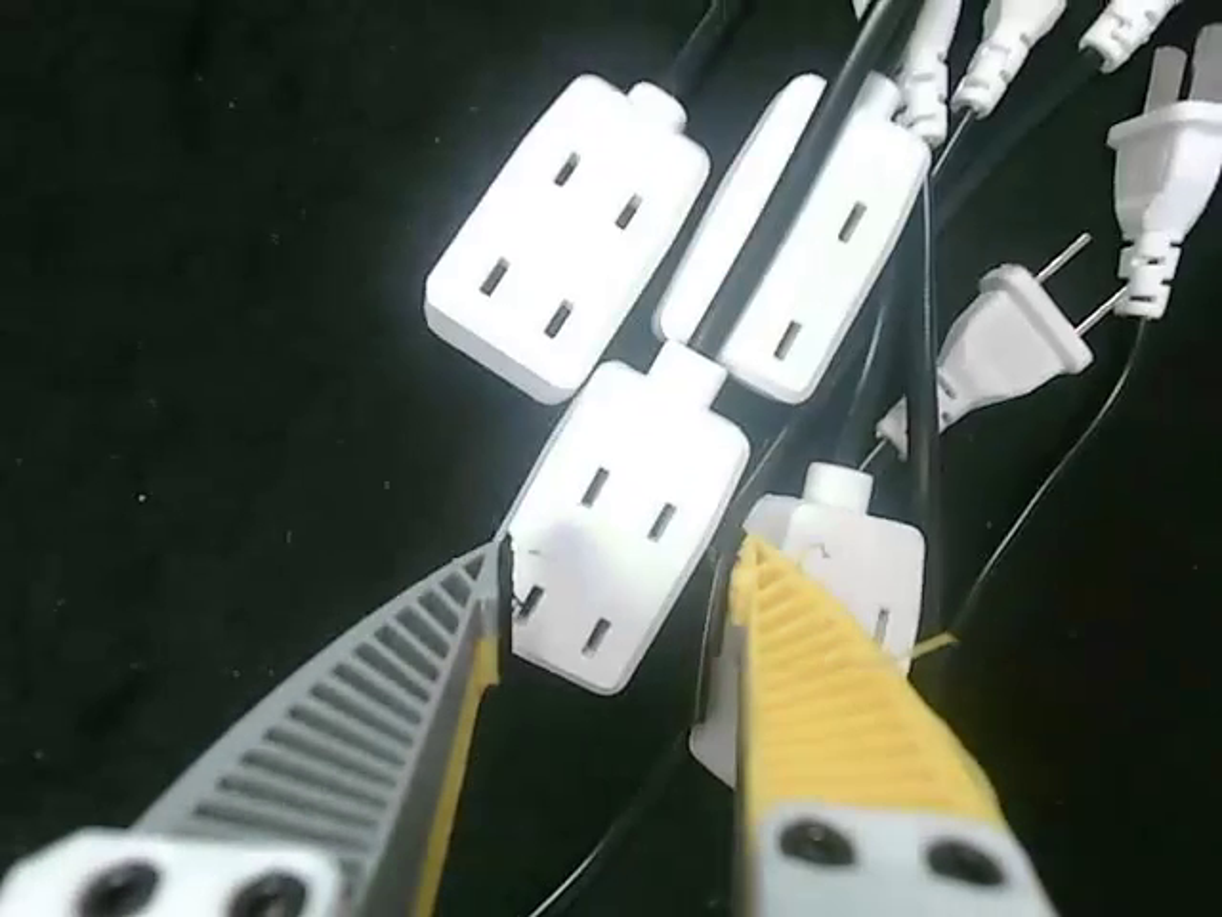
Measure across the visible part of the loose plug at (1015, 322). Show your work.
Actual size ≈ 2.4 cm
Endpoints: (993, 269), (1041, 384)
Size in the image = √((1041 − 993)² + (384 − 269)²) = 125 px
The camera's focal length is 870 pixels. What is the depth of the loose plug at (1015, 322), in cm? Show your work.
Depth = focal length × actual size ÷ size in the image = 870 × 2.4 ÷ 125 = 16.7 cm
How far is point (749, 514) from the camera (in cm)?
16.3
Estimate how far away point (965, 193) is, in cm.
17.3
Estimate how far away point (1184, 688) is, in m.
0.17
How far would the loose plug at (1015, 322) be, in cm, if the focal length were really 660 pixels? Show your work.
Depth = focal length × actual size ÷ size in the image = 660 × 2.4 ÷ 125 = 12.7 cm
